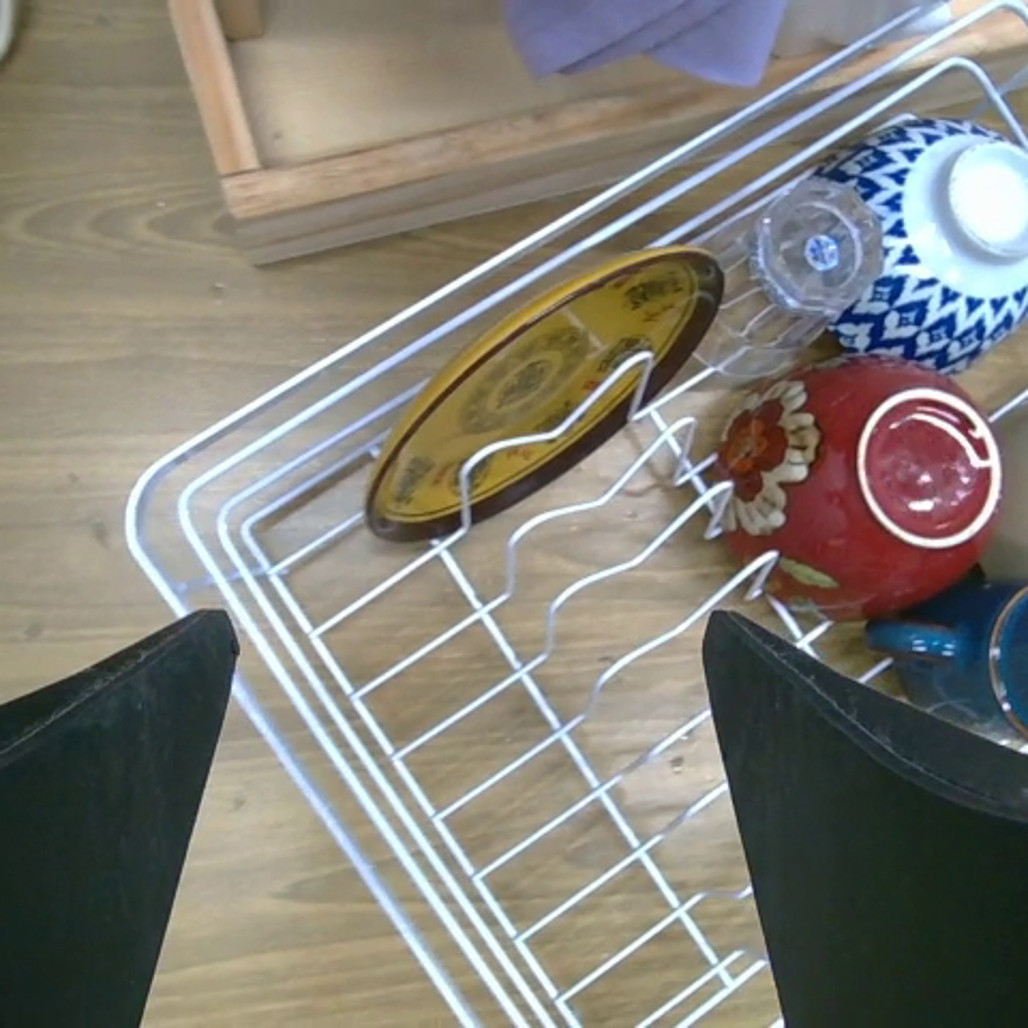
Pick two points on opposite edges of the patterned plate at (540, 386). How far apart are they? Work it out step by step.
Real size: about 14.5 cm
Opposite edges: (366, 526), (712, 257)
Size in the image = sqrt((712 - 366)^2 + (526 - 257)^2) = 438 px
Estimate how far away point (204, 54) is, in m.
0.31
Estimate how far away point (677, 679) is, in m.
0.38
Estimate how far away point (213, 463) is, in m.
0.35
